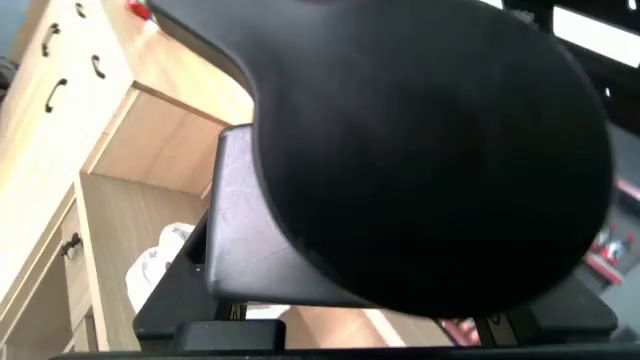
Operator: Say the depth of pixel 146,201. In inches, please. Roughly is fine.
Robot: About 32 in from the camera.
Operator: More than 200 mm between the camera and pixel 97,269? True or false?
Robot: true
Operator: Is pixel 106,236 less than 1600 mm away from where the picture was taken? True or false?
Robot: true
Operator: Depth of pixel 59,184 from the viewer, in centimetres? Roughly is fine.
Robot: Roughly 83 cm from the viewpoint.
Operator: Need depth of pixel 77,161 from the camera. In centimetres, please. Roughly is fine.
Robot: 79 cm or so.
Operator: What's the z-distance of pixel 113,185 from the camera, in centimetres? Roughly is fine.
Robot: Depth: 78 cm.
